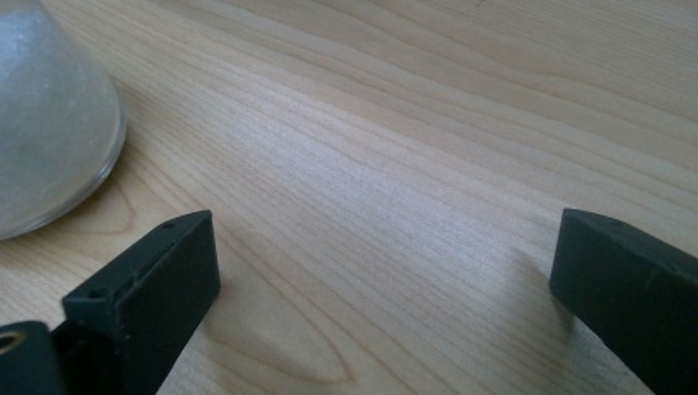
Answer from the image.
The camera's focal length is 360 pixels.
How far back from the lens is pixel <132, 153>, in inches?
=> about 6.0 inches
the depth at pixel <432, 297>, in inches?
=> about 4.8 inches
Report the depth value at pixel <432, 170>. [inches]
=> about 5.8 inches
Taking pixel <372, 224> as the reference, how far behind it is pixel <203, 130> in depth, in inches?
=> about 0.9 inches
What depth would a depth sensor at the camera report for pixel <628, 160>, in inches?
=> about 5.8 inches
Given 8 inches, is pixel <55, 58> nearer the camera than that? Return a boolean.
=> true
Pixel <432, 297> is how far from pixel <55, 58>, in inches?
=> about 5.7 inches
